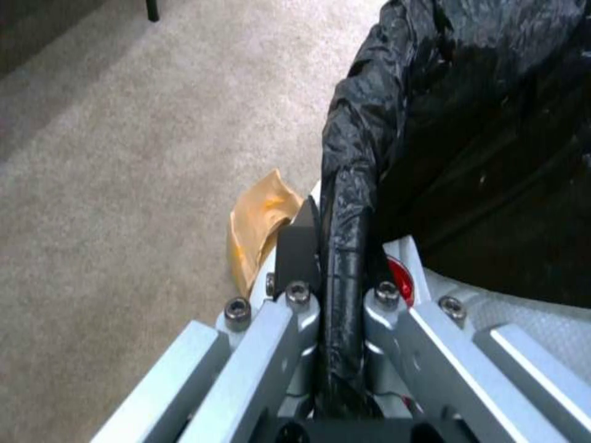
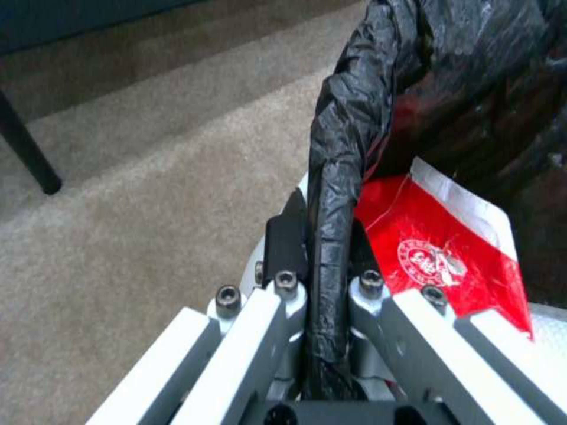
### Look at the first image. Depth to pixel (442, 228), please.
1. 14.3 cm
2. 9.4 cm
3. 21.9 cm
3

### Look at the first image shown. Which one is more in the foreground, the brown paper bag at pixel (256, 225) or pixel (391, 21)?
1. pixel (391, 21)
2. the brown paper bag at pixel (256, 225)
1

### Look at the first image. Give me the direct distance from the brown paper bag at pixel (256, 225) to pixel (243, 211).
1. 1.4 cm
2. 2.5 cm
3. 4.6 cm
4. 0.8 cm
2

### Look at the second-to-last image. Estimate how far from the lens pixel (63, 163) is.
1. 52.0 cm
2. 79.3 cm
1

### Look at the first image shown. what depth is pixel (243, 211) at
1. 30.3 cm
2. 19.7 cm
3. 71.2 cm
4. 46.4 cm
4

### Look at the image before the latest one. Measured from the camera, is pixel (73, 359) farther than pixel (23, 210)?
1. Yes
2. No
2

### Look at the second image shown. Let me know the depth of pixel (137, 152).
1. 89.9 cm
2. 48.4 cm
2

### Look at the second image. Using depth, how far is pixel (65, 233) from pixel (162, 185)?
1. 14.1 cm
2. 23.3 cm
1

